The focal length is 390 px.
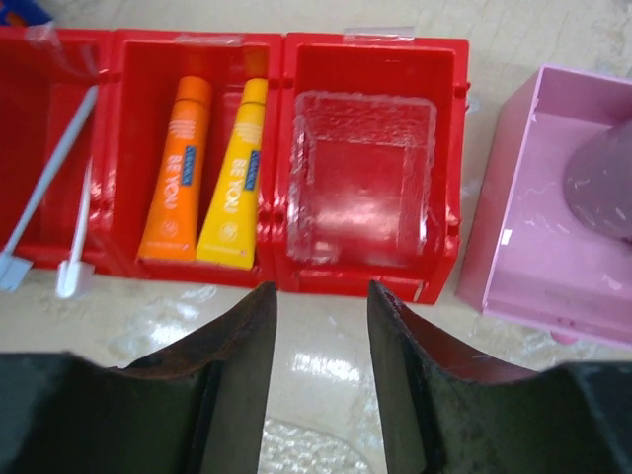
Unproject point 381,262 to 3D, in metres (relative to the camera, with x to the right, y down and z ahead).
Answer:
(0.048, 0.016, 0.324)

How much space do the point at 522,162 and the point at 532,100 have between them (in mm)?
78

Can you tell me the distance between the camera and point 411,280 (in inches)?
11.11

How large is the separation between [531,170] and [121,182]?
0.32m

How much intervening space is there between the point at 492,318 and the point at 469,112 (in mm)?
172

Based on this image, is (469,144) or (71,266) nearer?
(71,266)

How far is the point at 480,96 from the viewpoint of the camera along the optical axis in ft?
1.05

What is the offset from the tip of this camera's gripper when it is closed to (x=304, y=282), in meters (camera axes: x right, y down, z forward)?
(-0.013, 0.012, 0.142)

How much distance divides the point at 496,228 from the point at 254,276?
17.6 centimetres

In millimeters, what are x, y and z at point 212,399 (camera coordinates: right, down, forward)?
(-18, 26, 64)

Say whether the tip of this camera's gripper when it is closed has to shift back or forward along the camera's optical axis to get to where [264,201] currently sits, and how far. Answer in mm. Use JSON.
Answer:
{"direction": "forward", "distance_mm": 106}

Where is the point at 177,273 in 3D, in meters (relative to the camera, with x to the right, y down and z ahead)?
(-0.114, 0.023, 0.302)

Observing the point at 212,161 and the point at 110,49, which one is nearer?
the point at 110,49

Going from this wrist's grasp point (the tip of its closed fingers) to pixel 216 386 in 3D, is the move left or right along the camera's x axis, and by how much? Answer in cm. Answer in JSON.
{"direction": "left", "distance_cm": 1.7}

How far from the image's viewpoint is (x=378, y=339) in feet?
0.36

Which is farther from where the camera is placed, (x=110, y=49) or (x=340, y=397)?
(x=340, y=397)

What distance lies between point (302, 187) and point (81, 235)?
0.580ft

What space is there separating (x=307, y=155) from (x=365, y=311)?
0.14 m

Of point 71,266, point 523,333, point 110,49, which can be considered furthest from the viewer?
point 523,333

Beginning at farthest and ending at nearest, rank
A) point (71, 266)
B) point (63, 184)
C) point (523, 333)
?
1. point (63, 184)
2. point (523, 333)
3. point (71, 266)

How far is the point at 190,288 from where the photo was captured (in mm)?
341

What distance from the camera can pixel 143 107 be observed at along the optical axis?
288 millimetres

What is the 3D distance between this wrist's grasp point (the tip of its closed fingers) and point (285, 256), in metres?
0.12

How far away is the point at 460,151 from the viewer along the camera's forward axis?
24.7 cm

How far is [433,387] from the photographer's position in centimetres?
5.9

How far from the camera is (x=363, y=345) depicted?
329 mm

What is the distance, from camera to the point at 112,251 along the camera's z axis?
28.1 cm
